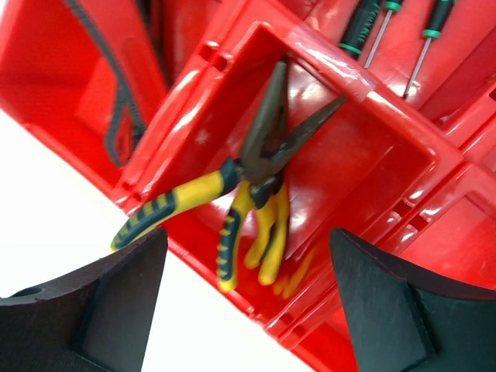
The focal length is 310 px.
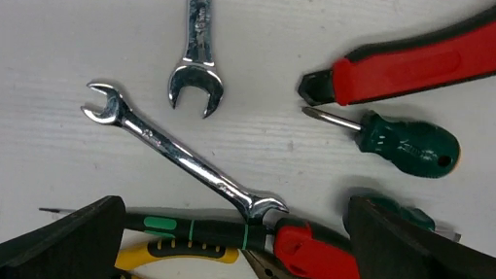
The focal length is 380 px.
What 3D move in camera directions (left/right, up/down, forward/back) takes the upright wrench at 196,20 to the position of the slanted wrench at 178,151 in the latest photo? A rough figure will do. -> 15 mm to the left, 70 mm down and 26 mm forward
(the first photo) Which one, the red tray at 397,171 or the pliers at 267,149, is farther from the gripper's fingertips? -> the red tray
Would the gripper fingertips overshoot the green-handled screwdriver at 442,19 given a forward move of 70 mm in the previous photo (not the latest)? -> no
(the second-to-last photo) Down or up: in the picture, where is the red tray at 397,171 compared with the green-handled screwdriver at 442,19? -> down
